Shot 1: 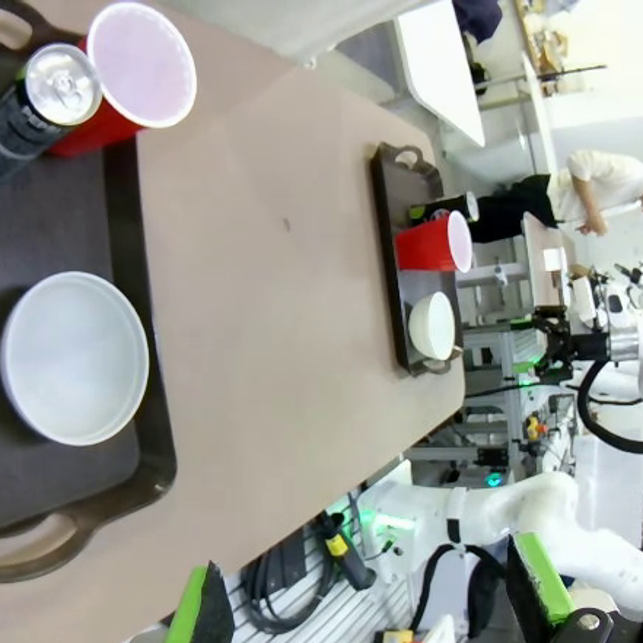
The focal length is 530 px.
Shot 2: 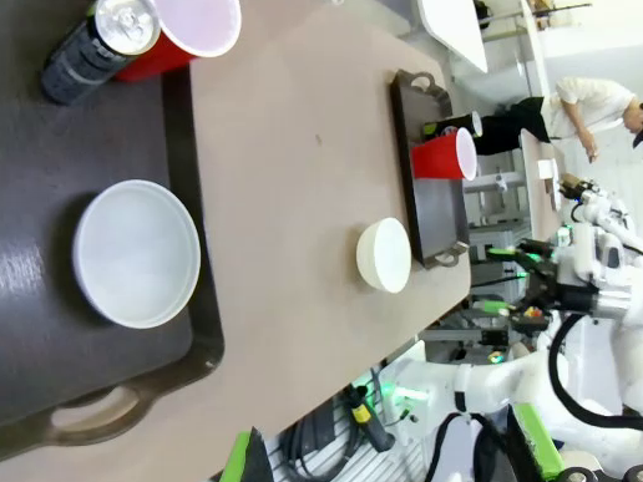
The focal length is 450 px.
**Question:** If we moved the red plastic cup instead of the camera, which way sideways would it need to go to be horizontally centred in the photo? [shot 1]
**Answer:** Left.

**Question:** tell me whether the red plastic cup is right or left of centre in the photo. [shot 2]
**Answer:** Right.

